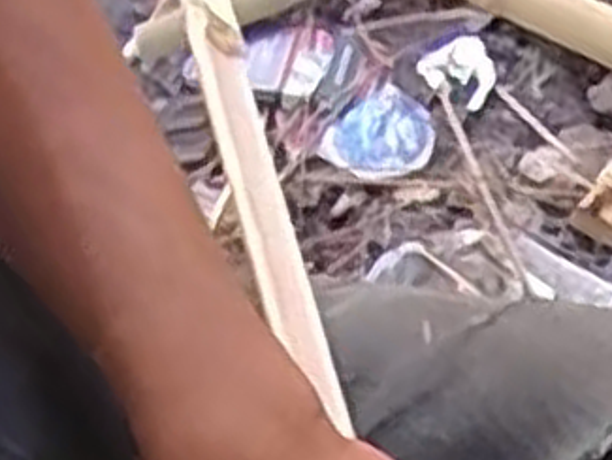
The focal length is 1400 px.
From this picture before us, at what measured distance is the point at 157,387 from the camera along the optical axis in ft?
1.344

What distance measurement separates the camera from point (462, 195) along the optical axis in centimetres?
84.0

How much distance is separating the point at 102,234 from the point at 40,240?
2.1cm

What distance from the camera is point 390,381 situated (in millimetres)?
494

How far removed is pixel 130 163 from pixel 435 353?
132mm

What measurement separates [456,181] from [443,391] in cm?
36.9

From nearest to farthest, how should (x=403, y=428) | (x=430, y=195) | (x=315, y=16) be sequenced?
(x=403, y=428) < (x=430, y=195) < (x=315, y=16)

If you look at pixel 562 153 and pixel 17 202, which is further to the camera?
pixel 562 153

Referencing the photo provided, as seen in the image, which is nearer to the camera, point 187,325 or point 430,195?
point 187,325

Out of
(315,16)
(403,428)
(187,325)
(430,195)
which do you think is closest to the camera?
(187,325)

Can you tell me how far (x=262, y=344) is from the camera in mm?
430

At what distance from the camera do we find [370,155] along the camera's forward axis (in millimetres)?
882

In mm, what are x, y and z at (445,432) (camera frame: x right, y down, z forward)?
(48, 70, 481)

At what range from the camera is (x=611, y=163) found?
0.828m

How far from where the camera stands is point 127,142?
1.483 ft

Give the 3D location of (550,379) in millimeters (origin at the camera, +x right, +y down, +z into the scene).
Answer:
(85, 52, 481)

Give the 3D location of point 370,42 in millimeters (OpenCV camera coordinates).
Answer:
(43, -124, 927)

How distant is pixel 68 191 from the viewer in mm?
436

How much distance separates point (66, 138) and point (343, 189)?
432mm

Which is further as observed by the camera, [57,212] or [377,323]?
[377,323]

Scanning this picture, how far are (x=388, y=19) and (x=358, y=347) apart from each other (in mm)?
475

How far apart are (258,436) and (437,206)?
17.94 inches

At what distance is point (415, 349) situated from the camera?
50.2 cm
